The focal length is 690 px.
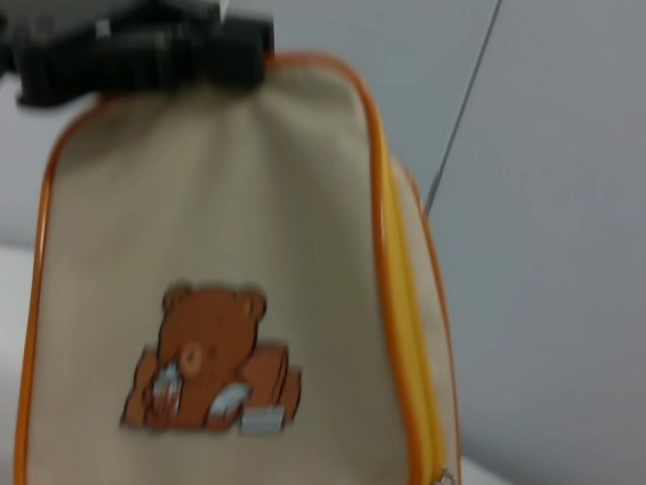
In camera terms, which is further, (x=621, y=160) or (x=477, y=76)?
(x=477, y=76)

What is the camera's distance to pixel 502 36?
61.3 cm

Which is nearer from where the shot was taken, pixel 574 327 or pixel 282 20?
pixel 574 327

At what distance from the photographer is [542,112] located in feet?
1.894

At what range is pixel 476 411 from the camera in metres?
0.594

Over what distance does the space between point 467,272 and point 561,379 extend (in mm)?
118

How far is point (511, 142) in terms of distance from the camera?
59.2cm

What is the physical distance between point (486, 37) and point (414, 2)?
0.316 ft

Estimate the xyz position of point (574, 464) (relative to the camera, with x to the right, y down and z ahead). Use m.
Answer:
(0.195, 0.173, 0.541)

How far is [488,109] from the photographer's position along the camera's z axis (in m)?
0.611

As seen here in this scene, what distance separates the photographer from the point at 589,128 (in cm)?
55.0

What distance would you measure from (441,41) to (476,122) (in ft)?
0.308

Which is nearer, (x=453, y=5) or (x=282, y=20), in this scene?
(x=453, y=5)

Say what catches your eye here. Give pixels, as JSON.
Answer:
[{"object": "yellow-orange zipper track", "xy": [404, 310]}]

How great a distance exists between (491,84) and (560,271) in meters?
0.177

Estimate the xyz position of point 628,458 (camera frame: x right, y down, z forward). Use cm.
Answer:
(22.7, 16.0, 51.8)

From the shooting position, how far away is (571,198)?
553 mm

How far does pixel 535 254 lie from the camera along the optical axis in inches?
22.38
